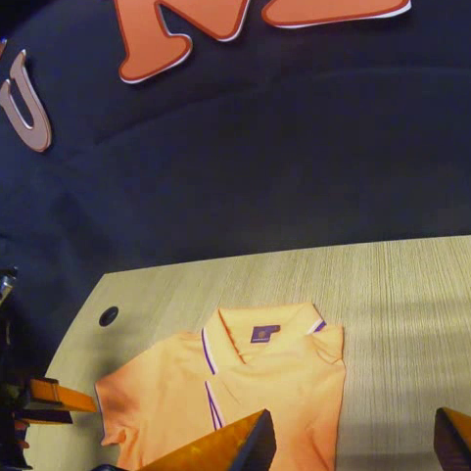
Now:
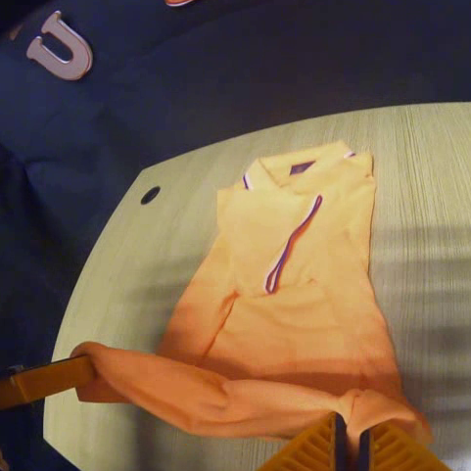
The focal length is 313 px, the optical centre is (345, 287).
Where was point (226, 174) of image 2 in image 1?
[186, 312]
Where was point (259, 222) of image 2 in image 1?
[216, 403]
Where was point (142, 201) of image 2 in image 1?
[100, 321]
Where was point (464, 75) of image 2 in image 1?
[455, 206]
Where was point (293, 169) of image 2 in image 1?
[255, 334]
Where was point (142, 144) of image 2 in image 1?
[102, 246]
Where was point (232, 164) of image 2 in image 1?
[193, 298]
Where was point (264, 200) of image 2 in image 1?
[222, 375]
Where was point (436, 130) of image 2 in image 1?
[418, 283]
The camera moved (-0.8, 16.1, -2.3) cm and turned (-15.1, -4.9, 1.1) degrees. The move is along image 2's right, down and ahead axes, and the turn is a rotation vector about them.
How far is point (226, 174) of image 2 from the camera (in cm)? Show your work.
Match in image 1: (186, 312)
Lens distortion: too large to triangulate
Estimated depth: about 50.1 cm
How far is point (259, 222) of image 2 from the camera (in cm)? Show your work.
Match in image 1: (216, 403)
Lens distortion: too large to triangulate
Estimated depth: about 39.0 cm
